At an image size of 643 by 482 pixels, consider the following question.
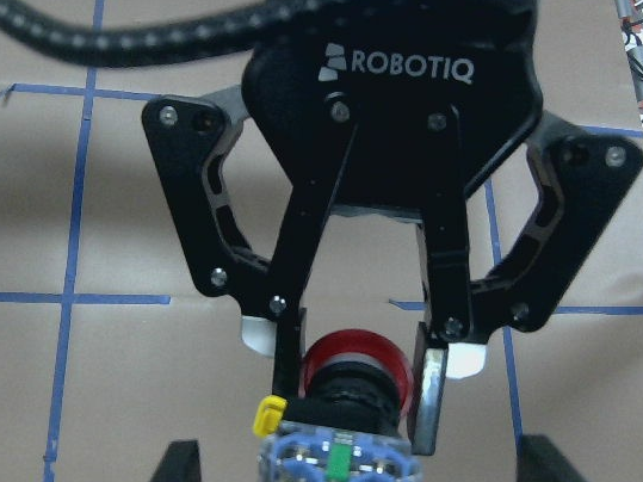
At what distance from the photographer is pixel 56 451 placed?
51.9cm

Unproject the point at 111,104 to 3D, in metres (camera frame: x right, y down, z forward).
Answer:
(-0.242, -0.158, 0.638)

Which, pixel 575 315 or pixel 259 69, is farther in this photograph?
pixel 575 315

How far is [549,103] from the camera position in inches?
29.20

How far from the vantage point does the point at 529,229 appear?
168 millimetres

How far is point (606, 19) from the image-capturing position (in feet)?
2.648

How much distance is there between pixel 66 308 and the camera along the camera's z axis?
22.07 inches

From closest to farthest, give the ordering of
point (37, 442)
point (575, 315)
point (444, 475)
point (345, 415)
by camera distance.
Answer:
point (345, 415), point (37, 442), point (444, 475), point (575, 315)

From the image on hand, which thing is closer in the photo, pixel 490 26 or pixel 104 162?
pixel 490 26

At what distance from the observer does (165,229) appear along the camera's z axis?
0.602m

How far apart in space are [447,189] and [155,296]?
1.579 feet

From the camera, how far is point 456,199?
0.151m

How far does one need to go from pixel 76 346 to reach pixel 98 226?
5.08 inches

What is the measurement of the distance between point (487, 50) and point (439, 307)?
0.071 m

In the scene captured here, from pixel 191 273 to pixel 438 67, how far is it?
92 millimetres

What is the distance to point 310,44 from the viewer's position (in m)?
0.146

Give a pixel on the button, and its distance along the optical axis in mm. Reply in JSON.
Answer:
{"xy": [342, 475], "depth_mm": 117}

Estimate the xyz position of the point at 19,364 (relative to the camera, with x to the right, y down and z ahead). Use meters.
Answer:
(-0.296, 0.121, 0.536)
